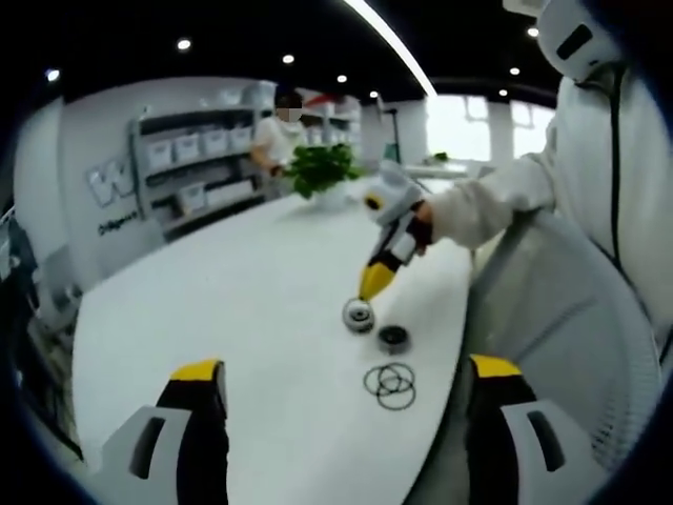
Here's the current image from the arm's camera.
The green plant located at (317, 168) appears at a camera distance of 872 millimetres.
The width across the small metal wheel located at (359, 312) works out to 48 millimetres.
Depth comparison of the small metal wheel located at (359, 312) and the long ceiling light strip: the farther is the long ceiling light strip.
